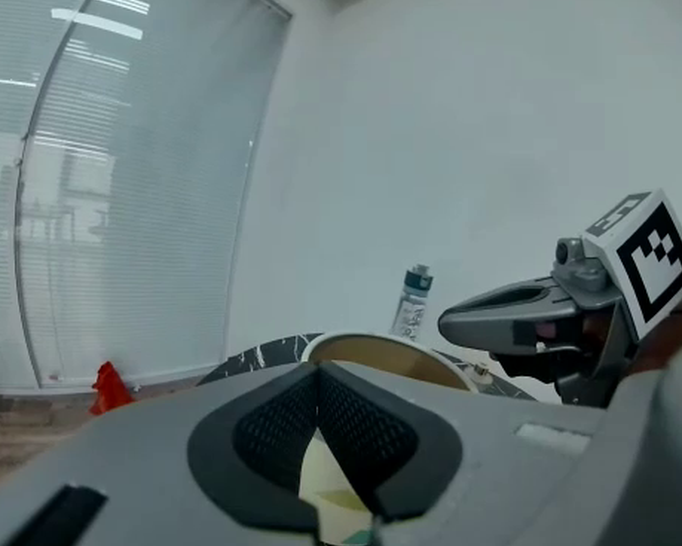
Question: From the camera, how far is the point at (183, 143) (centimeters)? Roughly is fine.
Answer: Estimated at 81 centimeters.

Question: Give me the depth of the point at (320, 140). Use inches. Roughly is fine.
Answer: 38 inches.

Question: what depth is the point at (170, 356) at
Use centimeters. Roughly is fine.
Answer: 105 centimeters.

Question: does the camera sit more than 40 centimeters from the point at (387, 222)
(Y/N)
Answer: Y

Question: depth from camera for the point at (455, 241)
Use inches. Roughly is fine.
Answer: The point at (455, 241) sits about 29 inches away.

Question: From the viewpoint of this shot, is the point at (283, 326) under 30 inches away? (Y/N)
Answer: N

